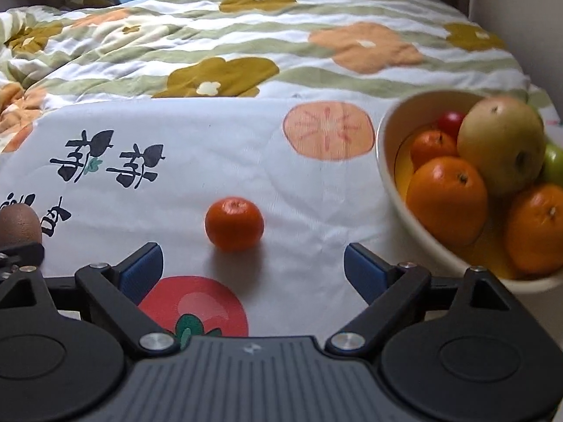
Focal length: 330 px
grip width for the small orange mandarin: 3.7cm
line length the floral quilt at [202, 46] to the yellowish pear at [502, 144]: 78.9cm
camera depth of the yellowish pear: 16.4cm
